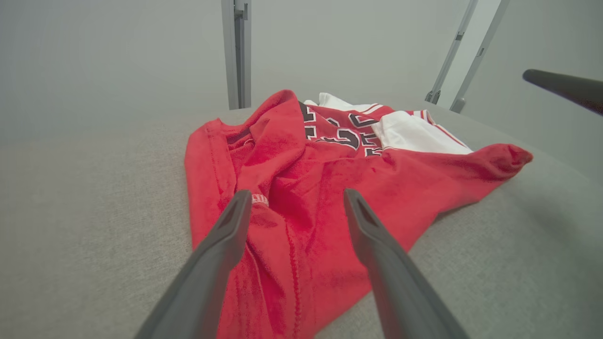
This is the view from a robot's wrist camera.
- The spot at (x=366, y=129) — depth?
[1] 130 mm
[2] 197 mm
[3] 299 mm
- 3
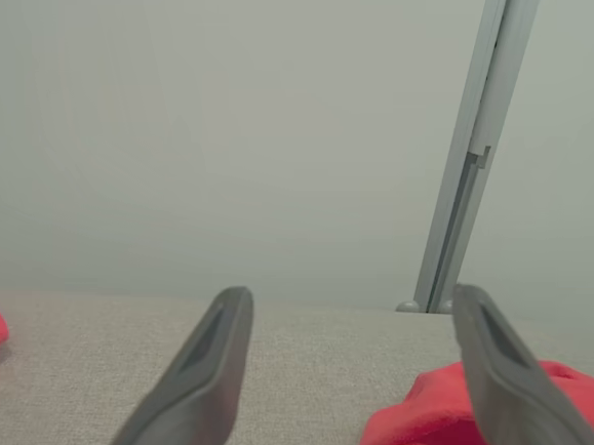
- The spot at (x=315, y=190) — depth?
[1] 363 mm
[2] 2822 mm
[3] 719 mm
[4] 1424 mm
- 3
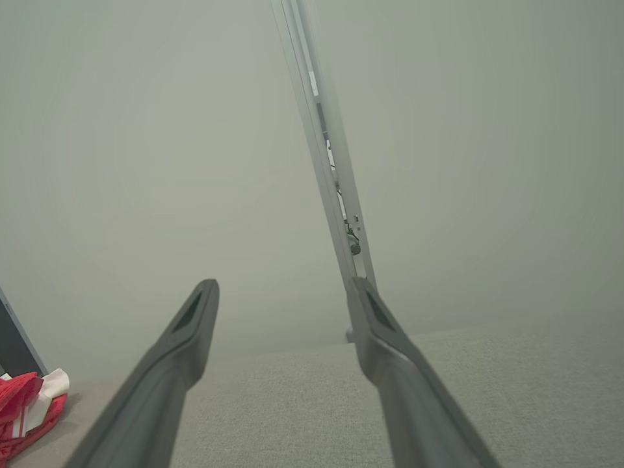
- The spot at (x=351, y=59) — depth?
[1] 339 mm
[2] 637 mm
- 2
